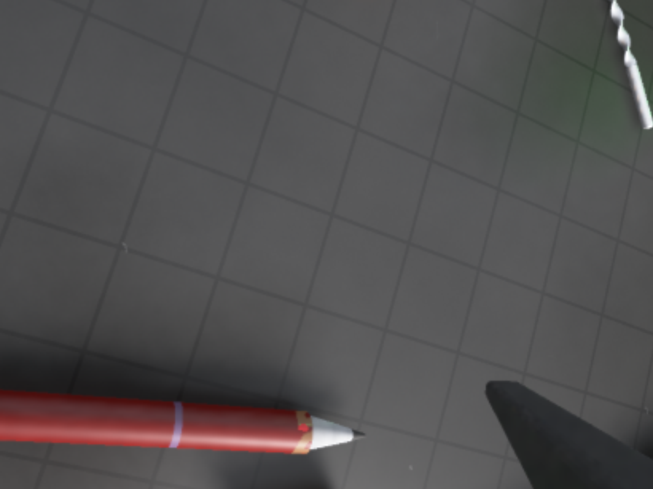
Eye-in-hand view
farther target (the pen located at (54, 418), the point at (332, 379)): the point at (332, 379)
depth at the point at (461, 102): 17.5 centimetres
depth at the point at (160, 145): 13.5 centimetres
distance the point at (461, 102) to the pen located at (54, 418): 14.3 centimetres
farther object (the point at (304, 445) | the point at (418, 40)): the point at (418, 40)
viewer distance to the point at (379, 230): 16.3 centimetres
